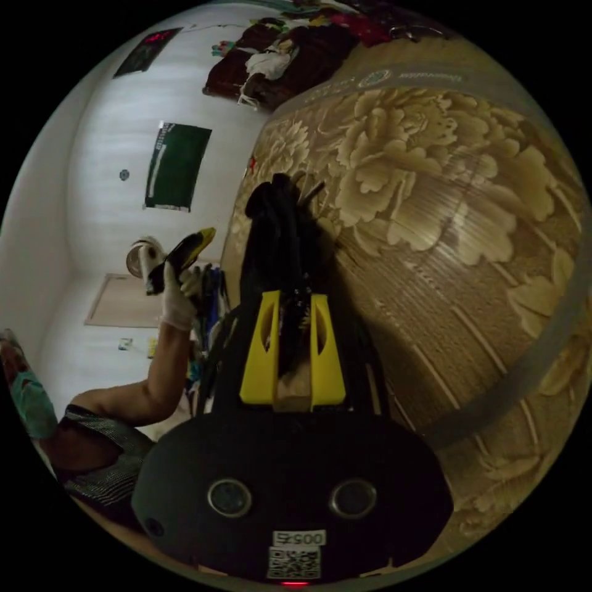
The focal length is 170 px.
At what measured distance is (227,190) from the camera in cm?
224.2

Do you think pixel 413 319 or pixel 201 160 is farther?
pixel 201 160

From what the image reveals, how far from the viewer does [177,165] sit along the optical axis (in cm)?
163.1

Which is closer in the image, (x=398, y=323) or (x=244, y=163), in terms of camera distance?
(x=398, y=323)

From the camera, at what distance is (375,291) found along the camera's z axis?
0.608 ft

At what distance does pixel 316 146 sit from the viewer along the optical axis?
272 millimetres

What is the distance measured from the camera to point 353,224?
0.693ft

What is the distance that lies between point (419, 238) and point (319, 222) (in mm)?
166

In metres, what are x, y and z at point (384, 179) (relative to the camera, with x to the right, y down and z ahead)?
(0.108, -0.149, 0.166)

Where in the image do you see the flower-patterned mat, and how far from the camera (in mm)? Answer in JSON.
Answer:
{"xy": [432, 203], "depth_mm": 125}

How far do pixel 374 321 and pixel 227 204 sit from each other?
2.975 m

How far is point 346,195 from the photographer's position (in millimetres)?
219

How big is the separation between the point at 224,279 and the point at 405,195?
0.909m

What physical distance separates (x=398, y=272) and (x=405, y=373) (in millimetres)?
106

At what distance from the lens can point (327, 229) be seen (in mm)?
252

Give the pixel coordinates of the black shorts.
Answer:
[277, 228]

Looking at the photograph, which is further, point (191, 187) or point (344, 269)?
point (191, 187)

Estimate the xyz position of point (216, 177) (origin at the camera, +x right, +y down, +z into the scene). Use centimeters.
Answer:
(-119.0, -181.9, 202.3)

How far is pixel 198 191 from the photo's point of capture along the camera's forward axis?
2.052 m
